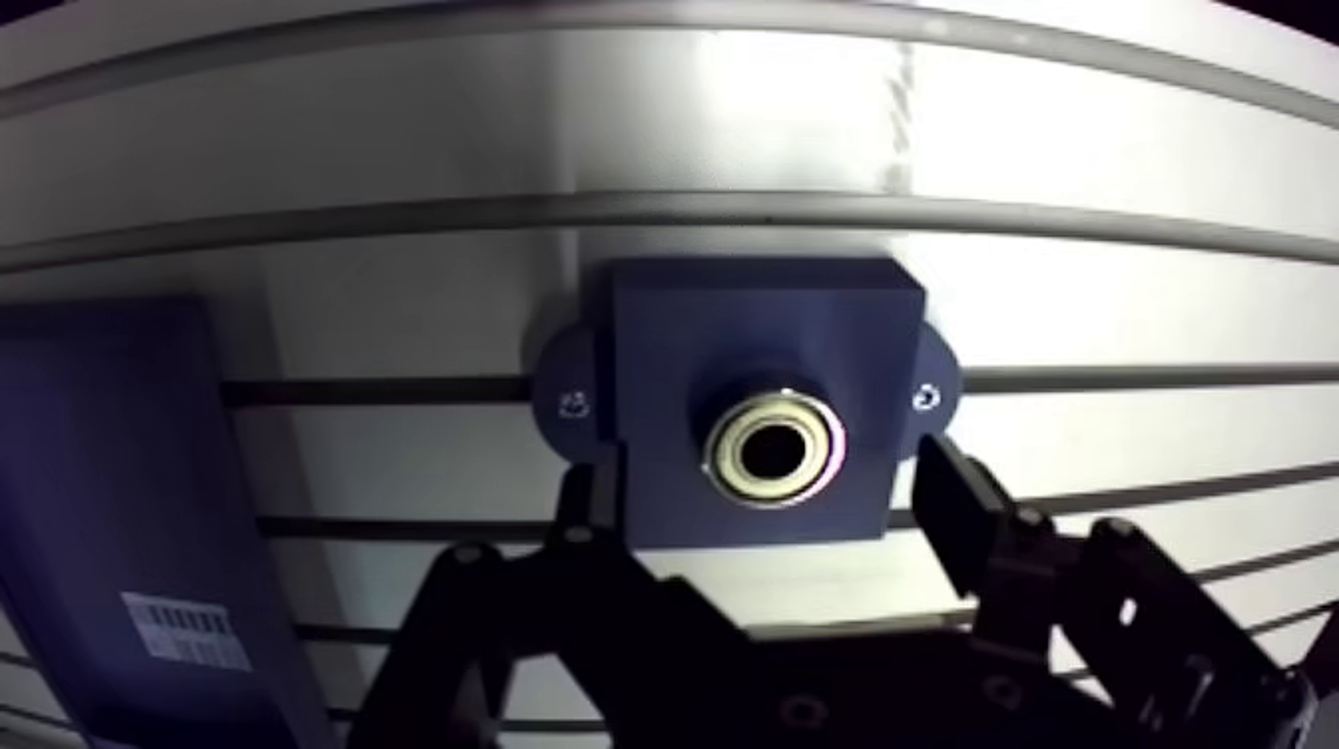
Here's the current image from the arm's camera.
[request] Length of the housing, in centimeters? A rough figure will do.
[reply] approx. 12 cm
